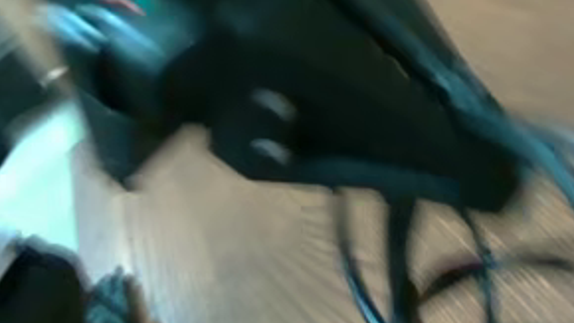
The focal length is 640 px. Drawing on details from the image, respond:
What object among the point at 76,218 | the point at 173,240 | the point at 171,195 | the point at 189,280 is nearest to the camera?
the point at 189,280

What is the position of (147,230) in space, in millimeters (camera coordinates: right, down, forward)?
(-152, 75, 707)

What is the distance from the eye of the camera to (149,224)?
0.715 m

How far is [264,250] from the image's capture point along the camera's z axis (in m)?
0.587

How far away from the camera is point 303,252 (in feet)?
1.833

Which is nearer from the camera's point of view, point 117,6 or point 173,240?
point 117,6

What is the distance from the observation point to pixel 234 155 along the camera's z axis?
0.176 meters

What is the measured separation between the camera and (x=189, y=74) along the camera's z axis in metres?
0.144

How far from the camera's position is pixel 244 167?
179 millimetres

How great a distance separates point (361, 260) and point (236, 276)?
0.123 meters

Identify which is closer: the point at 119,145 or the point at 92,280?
the point at 119,145

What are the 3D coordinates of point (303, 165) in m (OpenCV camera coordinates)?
(0.004, 0.001, 0.171)

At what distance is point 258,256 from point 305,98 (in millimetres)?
447

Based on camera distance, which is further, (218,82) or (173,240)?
(173,240)

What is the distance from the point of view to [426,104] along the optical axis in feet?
0.476

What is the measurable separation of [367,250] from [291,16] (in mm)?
402

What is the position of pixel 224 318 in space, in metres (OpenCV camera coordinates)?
(-0.052, 0.130, 0.548)

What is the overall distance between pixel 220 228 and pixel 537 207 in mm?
305

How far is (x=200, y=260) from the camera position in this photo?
2.035 ft

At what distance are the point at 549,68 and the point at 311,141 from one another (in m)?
0.475

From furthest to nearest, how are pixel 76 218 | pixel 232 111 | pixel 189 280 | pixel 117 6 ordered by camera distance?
pixel 76 218, pixel 189 280, pixel 232 111, pixel 117 6

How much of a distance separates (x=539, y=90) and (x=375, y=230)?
19.2 centimetres

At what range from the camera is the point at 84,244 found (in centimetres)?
75.3
